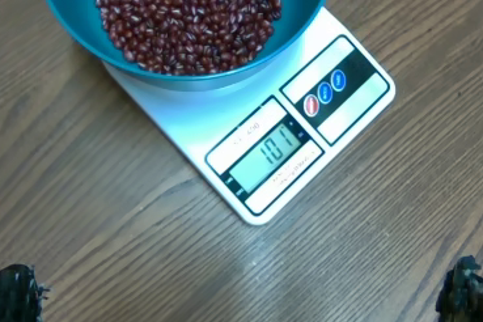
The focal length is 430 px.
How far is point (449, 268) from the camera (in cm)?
30.3
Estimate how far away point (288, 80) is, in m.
0.306
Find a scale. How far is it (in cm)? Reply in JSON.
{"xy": [263, 130], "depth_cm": 29.7}
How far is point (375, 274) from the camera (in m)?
0.298
